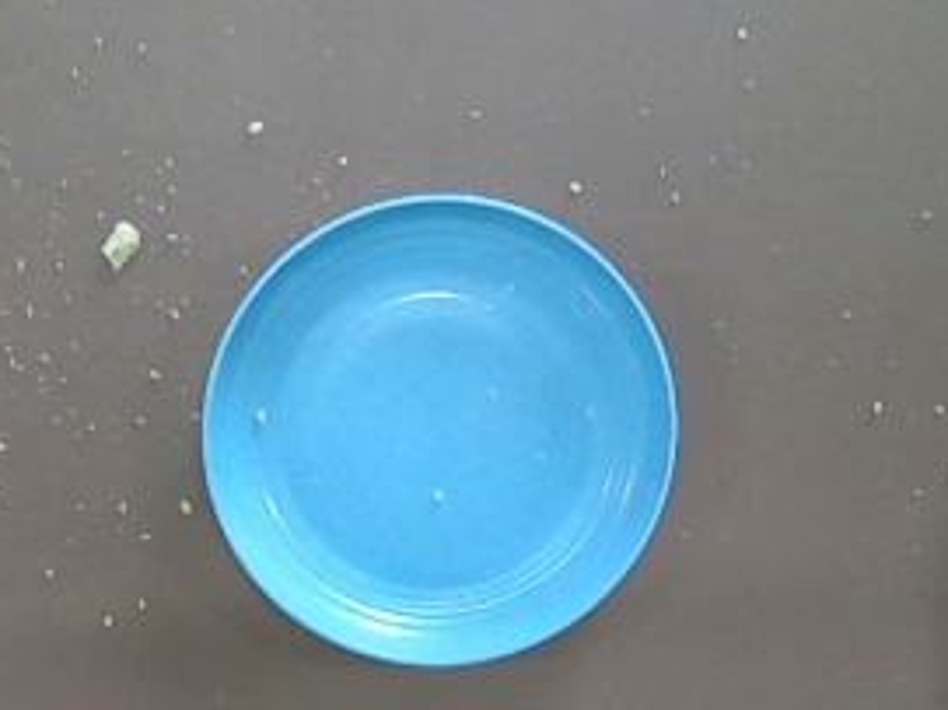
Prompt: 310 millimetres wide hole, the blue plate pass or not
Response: yes

